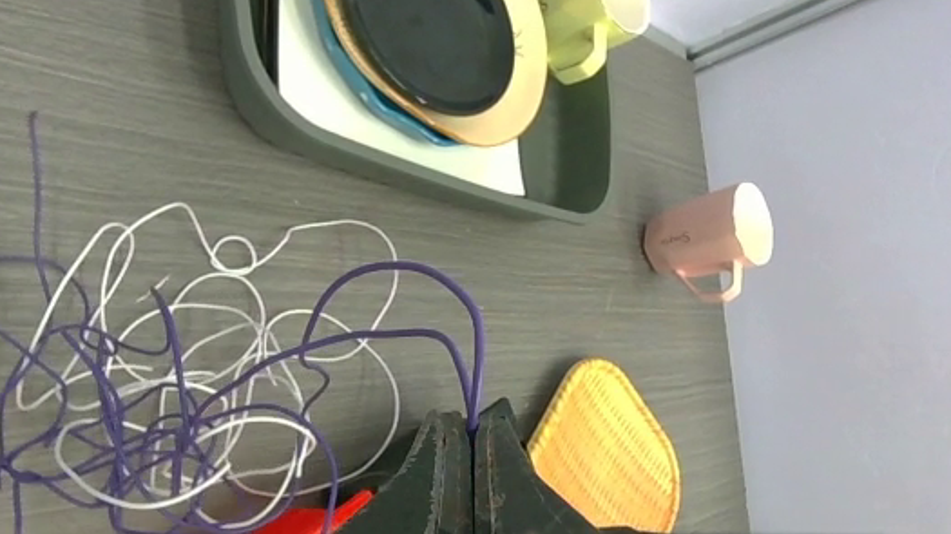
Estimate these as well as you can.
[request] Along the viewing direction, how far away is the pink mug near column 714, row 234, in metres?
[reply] Looking through the camera, the pink mug near column 714, row 234 is about 0.684 metres away.
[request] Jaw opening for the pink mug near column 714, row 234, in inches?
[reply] The estimated width of the pink mug near column 714, row 234 is 4.7 inches.
